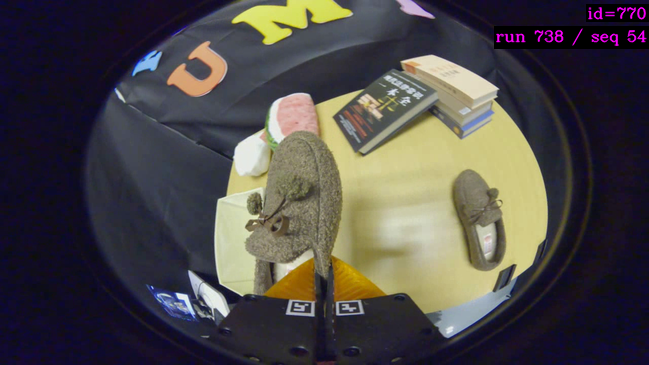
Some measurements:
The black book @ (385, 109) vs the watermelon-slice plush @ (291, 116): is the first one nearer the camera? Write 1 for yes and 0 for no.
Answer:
1
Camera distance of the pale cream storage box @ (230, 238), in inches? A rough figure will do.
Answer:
about 14 inches
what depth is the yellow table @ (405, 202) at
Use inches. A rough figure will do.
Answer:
about 13 inches
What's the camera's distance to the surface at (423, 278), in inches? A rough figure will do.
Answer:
about 9 inches
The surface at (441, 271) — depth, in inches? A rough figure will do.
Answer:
about 9 inches
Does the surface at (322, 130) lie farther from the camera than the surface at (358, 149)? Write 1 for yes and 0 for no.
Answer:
1
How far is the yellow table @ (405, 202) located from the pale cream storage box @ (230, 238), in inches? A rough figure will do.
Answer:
about 18 inches
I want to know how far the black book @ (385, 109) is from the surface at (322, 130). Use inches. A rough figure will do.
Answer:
about 9 inches
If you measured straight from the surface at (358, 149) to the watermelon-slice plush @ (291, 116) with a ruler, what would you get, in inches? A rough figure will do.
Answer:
about 9 inches
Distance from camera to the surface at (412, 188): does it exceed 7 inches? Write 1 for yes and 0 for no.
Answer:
1
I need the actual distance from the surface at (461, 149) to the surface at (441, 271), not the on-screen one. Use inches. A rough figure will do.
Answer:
about 13 inches
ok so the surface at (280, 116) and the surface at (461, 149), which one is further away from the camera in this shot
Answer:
the surface at (280, 116)
